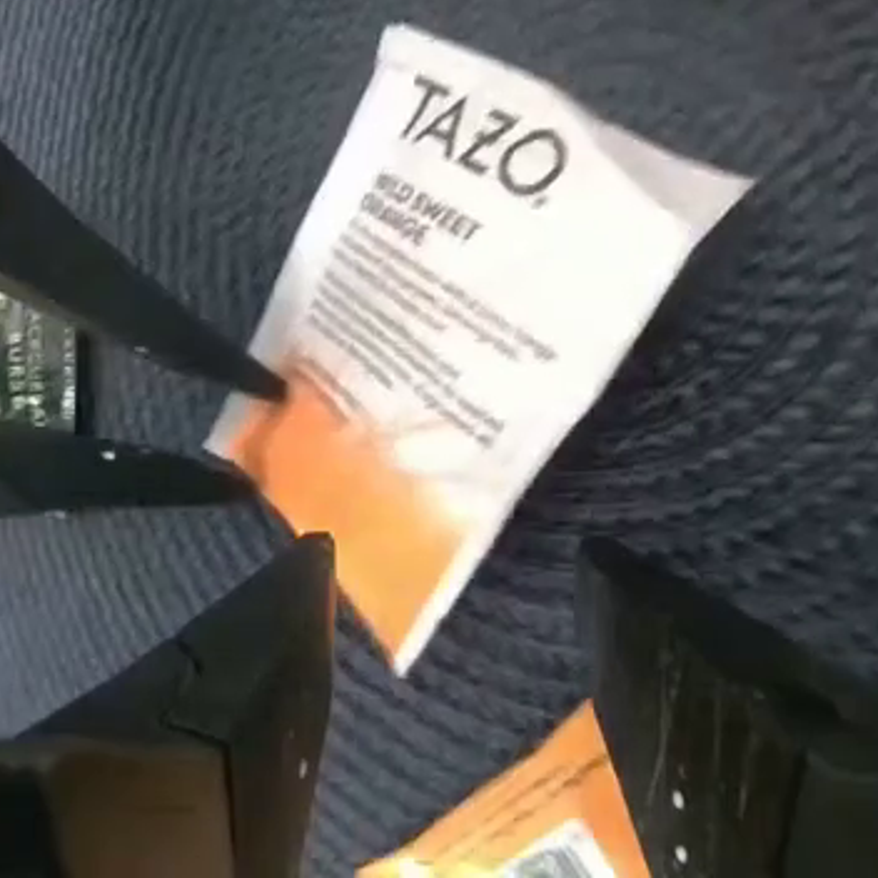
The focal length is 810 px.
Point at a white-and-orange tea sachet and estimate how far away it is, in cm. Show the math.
Position in the image: (470, 305)
Endpoints: (282, 513), (572, 101)
Span in pixels = √((572 - 282)² + (513 - 101)²) = 504 px
Physical span ≈ 8.3 cm
Distance = focal length · physical span / span in pixels = 810 · 8.3 / 504 = 13.3 cm
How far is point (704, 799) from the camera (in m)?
0.069
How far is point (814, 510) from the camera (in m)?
0.101
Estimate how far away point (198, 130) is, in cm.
16.1
